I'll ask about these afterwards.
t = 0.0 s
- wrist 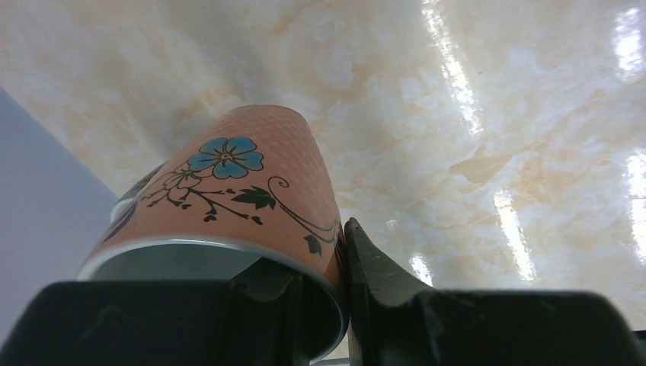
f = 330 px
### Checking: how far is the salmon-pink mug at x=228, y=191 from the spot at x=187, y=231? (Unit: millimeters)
17mm.

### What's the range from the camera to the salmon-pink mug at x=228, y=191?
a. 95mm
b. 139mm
a.

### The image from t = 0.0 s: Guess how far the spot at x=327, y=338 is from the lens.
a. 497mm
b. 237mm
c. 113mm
c.

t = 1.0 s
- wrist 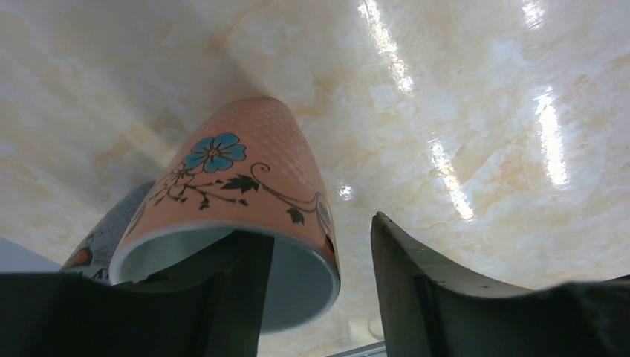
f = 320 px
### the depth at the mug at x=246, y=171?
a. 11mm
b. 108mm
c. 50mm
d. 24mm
b.

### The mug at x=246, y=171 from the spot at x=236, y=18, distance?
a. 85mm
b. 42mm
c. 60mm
a.

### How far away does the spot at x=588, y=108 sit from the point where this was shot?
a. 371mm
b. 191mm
b.

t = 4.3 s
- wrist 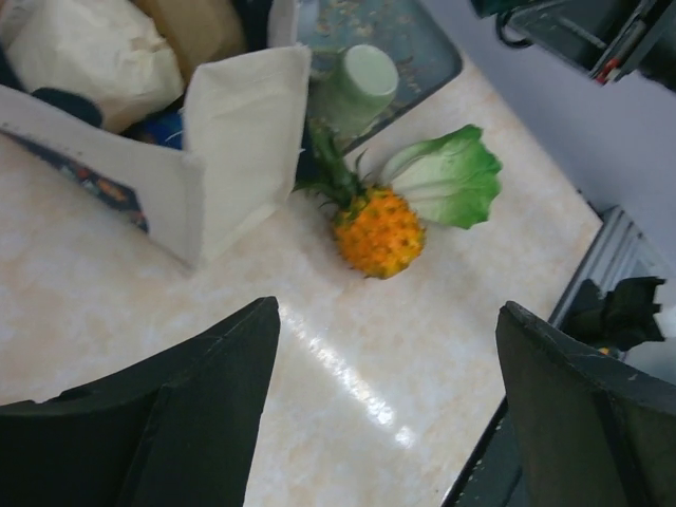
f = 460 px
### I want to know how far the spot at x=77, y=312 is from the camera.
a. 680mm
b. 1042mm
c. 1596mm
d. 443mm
d.

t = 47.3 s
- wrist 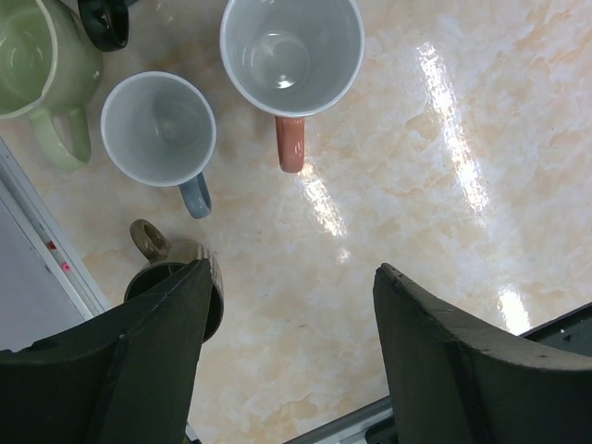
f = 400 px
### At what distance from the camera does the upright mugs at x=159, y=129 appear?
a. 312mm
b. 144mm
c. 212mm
a.

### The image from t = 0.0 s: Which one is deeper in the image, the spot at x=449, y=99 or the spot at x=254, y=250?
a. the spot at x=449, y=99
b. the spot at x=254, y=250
a.

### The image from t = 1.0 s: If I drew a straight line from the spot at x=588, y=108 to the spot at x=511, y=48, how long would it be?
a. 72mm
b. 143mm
a.

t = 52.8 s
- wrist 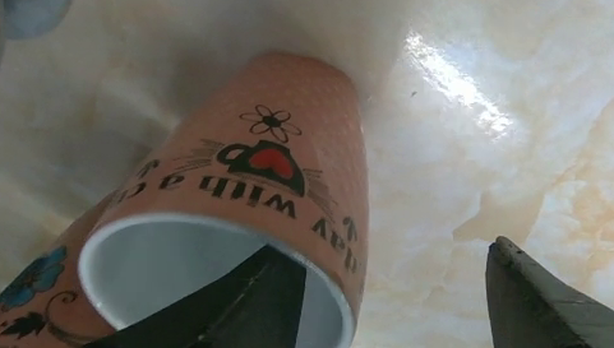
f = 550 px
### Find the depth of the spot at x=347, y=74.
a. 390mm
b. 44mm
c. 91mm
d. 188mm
d.

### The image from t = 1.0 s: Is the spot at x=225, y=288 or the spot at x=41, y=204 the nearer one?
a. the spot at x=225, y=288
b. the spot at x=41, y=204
a.

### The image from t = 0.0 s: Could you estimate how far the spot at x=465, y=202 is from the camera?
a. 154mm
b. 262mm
b.

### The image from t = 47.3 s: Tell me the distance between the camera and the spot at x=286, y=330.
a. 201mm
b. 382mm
b.

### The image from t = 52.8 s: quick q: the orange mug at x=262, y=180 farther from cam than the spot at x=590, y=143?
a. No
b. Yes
a.

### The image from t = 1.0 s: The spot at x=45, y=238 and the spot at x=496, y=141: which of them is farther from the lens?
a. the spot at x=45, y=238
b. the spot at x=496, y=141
a.

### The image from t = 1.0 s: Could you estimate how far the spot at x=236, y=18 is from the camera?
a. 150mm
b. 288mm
a.

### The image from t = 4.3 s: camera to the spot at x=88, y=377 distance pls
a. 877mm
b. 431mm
b.

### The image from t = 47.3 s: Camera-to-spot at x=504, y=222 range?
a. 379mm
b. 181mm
a.

